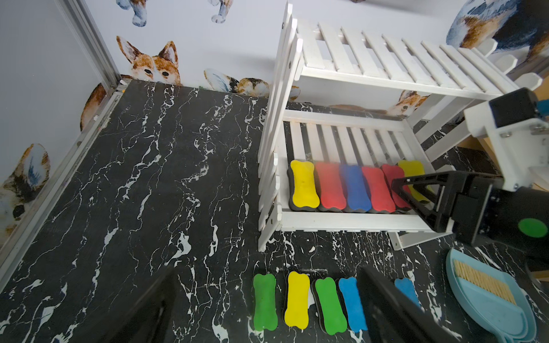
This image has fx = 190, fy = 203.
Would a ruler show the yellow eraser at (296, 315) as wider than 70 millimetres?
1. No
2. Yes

1. No

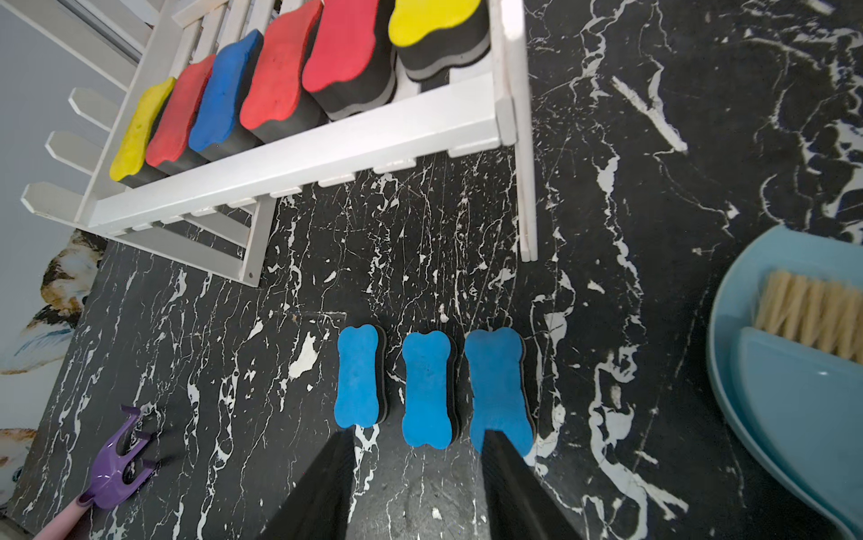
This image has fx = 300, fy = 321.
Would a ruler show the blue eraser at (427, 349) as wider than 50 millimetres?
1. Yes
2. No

2. No

